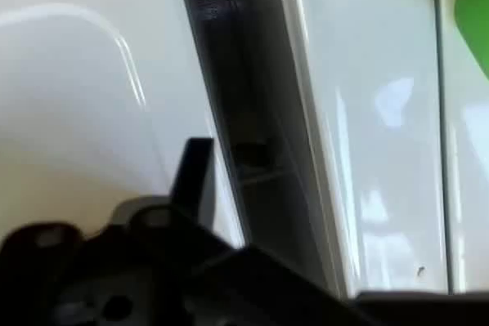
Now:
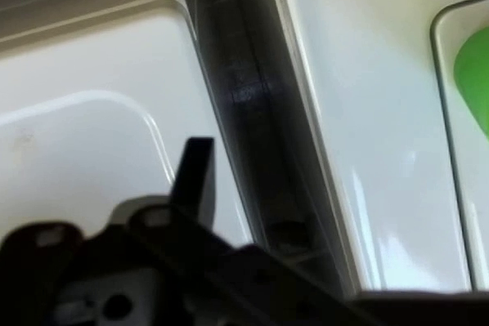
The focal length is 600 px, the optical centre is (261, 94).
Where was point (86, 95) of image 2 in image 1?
[49, 9]
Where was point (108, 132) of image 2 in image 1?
[74, 52]
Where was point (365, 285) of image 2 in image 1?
[338, 221]
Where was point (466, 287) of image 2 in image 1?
[438, 226]
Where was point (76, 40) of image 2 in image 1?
out of view
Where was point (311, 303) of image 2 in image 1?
on the gripper
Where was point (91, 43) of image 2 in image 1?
out of view
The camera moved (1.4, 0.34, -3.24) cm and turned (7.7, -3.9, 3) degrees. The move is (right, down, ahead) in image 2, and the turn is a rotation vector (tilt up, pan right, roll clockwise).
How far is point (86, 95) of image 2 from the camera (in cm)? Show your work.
In image 1: (49, 9)
Lens distortion: small
Corrected for the turn = (49, 9) rotated by (-7.7, 3.9, -3) degrees = (94, 101)
Disparity in x = 94 − 86 = 8 px, too small to triangulate
Depth by eye ≈ 36.8 cm
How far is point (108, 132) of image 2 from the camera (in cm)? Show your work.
In image 1: (74, 52)
Lens distortion: small
Corrected for the turn = (74, 52) rotated by (-7.7, 3.9, -3) degrees = (118, 141)
Disparity in x = 118 − 108 = 10 px
Pixels from centre = 118 − 261 = -143 px
Depth = (focal length × move right − pixels from centre × move ahead) / disparity = (600 × 1.4 − (-143) × (-3.24)) / 10 = (840 − 463.32) / 10 = 376.68 / 10 = 37.7 cm
